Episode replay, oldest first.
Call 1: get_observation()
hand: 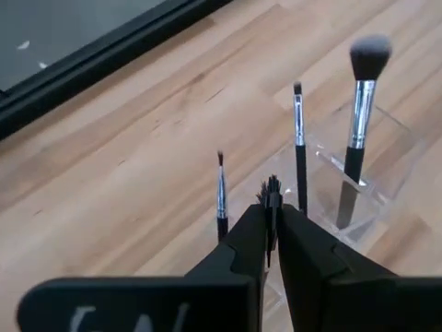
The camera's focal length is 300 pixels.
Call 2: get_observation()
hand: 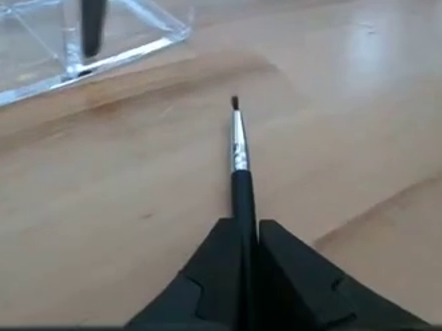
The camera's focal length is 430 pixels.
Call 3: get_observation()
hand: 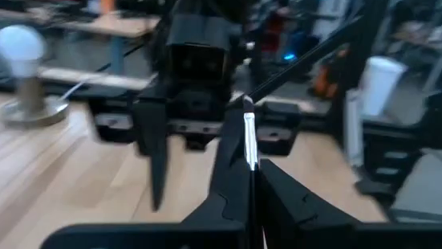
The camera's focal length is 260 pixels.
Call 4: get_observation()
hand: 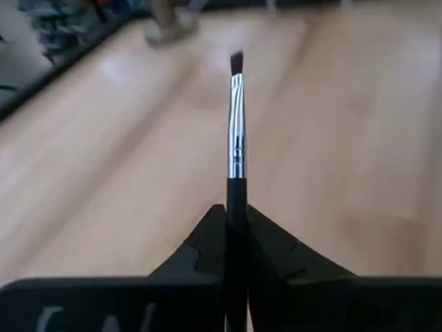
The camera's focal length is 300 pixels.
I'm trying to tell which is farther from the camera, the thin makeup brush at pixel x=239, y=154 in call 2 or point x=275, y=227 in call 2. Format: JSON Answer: {"answer": "thin makeup brush at pixel x=239, y=154 in call 2"}
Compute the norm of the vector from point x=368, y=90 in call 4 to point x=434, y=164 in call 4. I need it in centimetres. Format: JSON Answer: {"answer_cm": 10.1}
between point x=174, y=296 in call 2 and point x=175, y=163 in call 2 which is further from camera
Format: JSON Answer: {"answer": "point x=175, y=163 in call 2"}
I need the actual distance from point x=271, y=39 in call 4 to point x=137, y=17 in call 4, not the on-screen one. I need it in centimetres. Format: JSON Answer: {"answer_cm": 34.4}
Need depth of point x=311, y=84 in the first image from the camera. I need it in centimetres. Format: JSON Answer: {"answer_cm": 30.1}
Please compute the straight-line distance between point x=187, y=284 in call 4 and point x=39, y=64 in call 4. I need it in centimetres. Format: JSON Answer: {"answer_cm": 392.2}
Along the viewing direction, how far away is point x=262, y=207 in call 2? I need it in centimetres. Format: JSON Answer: {"answer_cm": 15.2}
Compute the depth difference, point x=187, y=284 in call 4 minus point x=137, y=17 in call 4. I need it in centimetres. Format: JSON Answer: {"answer_cm": -57.8}
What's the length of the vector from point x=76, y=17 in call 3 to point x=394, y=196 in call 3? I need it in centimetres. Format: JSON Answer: {"answer_cm": 193.9}
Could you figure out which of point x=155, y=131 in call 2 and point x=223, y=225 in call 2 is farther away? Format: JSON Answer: {"answer": "point x=155, y=131 in call 2"}
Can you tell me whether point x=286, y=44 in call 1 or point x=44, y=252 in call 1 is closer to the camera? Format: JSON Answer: {"answer": "point x=44, y=252 in call 1"}
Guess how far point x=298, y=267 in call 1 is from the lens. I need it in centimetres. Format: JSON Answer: {"answer_cm": 7.7}
